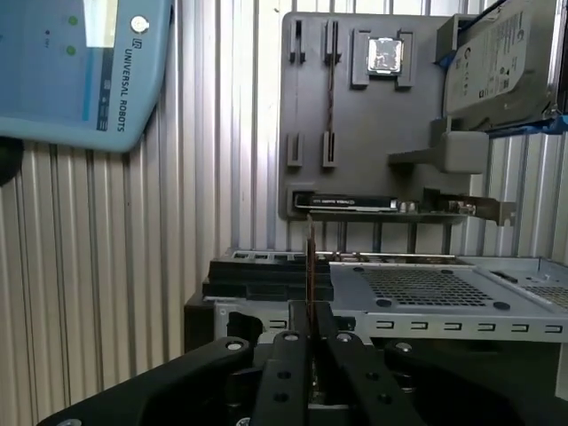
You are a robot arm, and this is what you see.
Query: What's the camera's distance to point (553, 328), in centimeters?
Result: About 22.5 cm.
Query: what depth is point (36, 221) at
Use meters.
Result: About 0.388 m.
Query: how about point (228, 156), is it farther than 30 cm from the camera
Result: Yes.
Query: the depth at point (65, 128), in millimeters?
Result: About 343 mm.
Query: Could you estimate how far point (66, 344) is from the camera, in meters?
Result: About 0.408 m.
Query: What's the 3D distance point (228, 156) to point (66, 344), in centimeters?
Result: About 29.3 cm.
